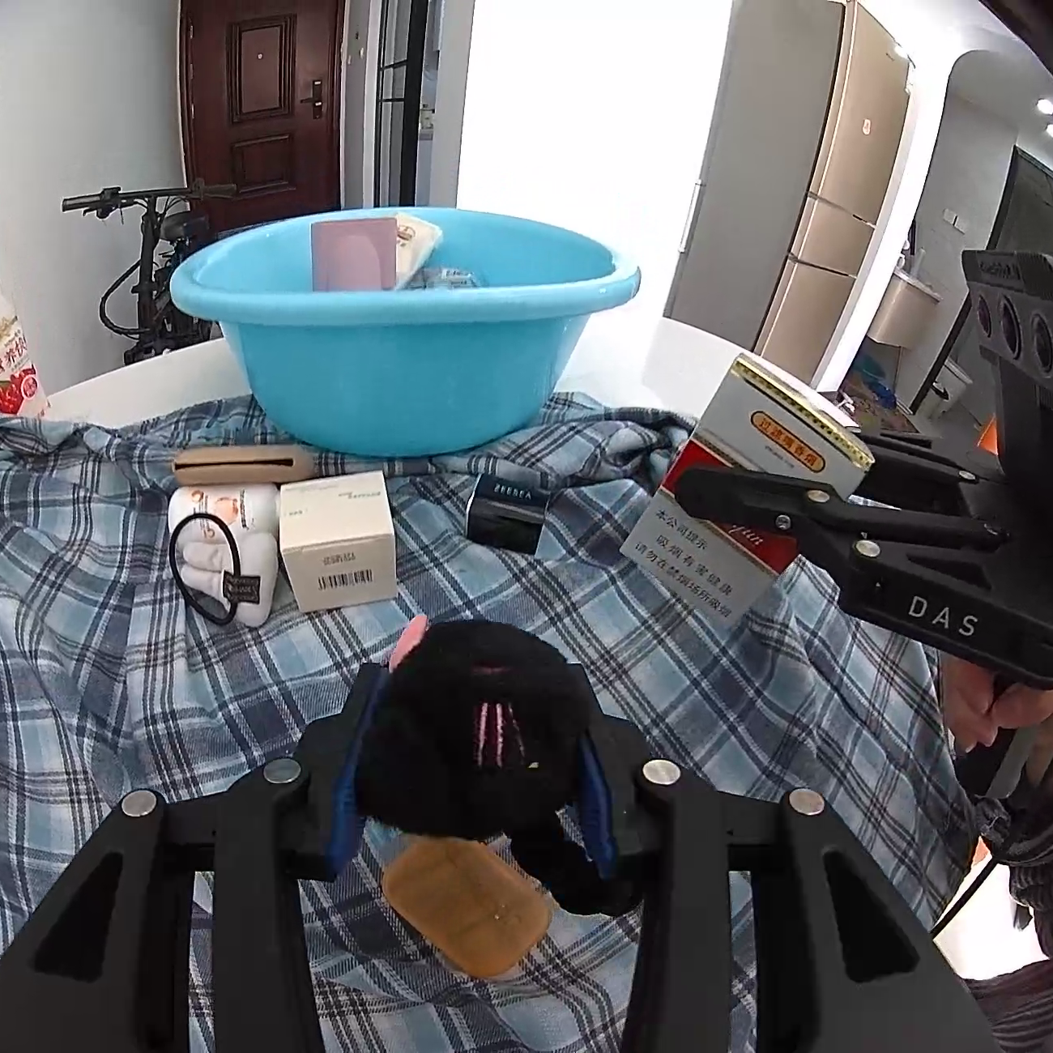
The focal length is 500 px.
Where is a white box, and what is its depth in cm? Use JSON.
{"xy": [336, 540], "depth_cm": 20.6}
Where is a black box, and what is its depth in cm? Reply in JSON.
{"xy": [508, 509], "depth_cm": 25.5}
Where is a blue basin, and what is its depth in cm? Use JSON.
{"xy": [394, 364], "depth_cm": 22.3}
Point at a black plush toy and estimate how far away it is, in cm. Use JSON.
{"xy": [481, 738], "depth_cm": 8.5}
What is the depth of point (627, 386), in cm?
40.6
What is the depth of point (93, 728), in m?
0.15
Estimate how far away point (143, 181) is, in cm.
159.3
